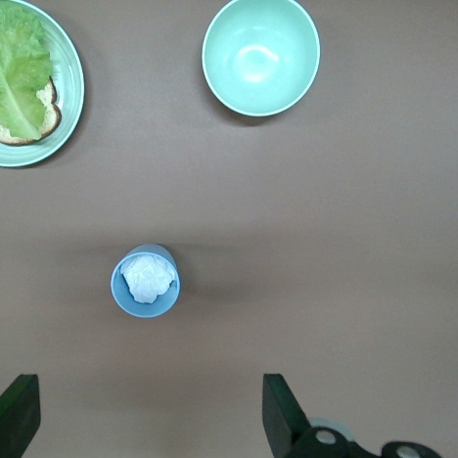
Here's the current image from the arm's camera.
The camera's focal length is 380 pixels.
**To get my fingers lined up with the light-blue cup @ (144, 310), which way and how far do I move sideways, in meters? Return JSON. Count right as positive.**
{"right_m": -0.029}

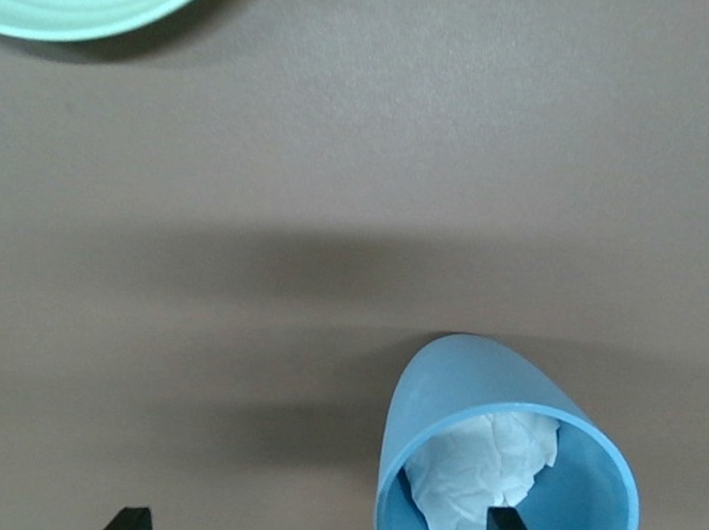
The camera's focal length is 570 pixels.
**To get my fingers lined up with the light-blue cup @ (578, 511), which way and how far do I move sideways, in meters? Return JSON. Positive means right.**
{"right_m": 0.088}

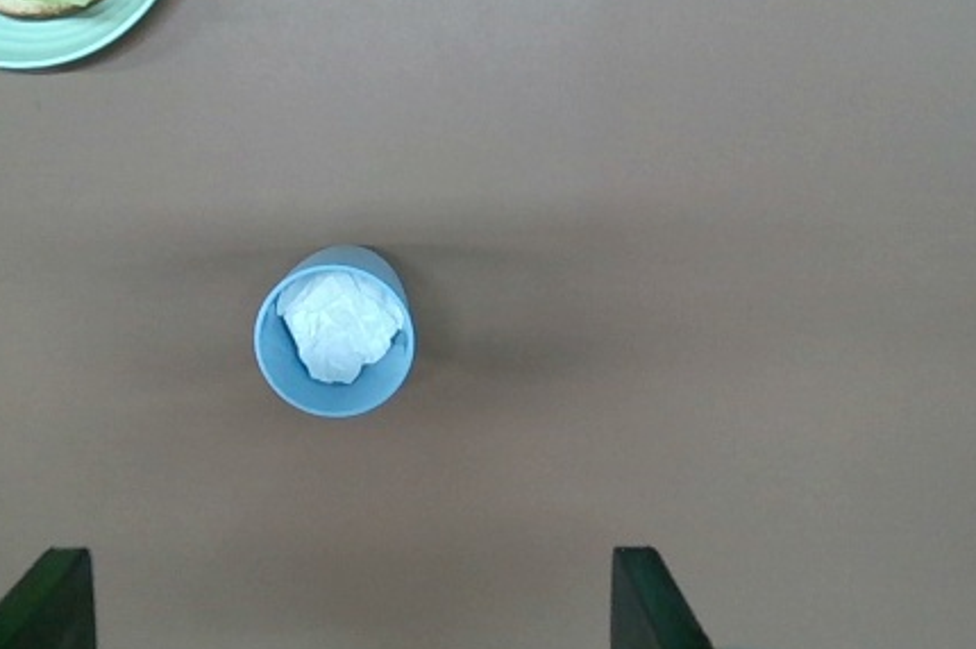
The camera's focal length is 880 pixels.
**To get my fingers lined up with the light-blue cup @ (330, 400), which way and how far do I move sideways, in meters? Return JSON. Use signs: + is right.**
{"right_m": -0.032}

